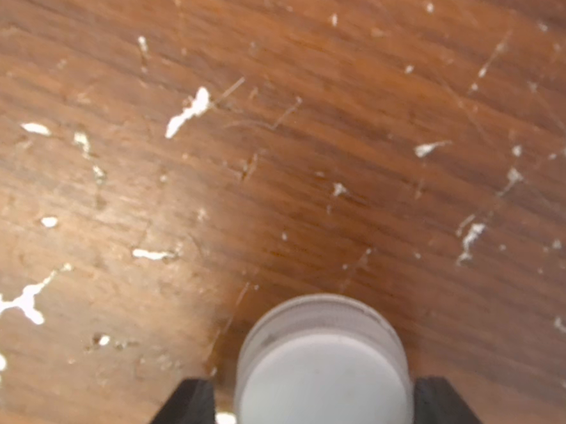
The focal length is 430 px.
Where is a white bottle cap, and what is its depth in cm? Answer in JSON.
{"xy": [322, 374], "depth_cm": 8.6}
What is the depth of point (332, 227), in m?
0.098
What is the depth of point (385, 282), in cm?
10.1
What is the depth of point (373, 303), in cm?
10.2
